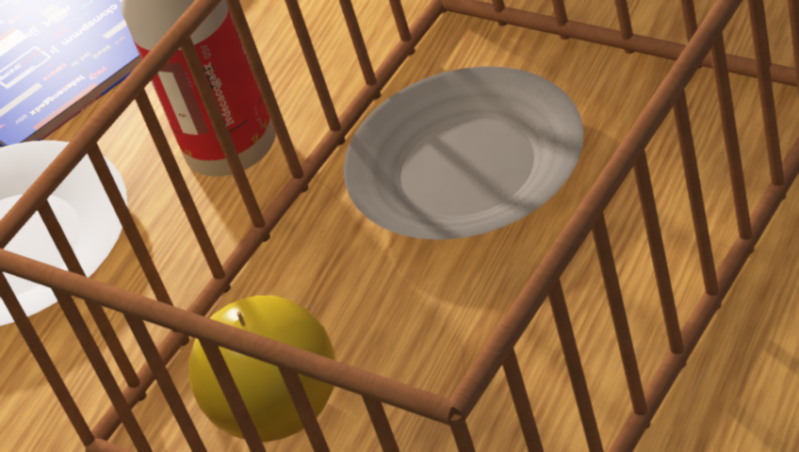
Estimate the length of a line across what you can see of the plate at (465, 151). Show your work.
True size: about 15.4 cm
Edge pixels: (347, 191), (579, 114)
Size in pixels = sqrt((579 - 347)^2 + (191 - 114)^2) = 244 px
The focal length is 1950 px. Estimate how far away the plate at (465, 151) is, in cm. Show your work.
Distance = focal length * true size / size in pixels = 1950 * 15.4 / 244 = 123.1 cm
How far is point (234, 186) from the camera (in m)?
1.288
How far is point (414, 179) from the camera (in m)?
1.248
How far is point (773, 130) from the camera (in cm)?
112.7
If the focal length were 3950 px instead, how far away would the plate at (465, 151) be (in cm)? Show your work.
Distance = focal length * true size / size in pixels = 3950 * 15.4 / 244 = 249.3 cm
